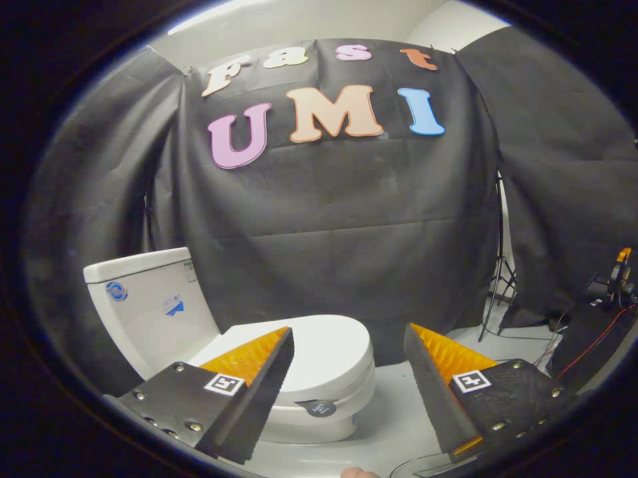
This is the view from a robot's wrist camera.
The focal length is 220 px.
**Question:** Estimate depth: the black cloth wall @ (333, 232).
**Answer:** 81.3 centimetres.

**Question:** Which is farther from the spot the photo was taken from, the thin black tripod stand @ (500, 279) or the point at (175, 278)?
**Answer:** The thin black tripod stand @ (500, 279).

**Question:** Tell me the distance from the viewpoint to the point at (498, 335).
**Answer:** 69.0 centimetres.

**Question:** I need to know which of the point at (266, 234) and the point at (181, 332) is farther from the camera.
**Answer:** The point at (266, 234).

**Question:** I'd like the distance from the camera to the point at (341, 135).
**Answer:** 77.6 centimetres.

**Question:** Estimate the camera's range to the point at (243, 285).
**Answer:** 89.1 centimetres.

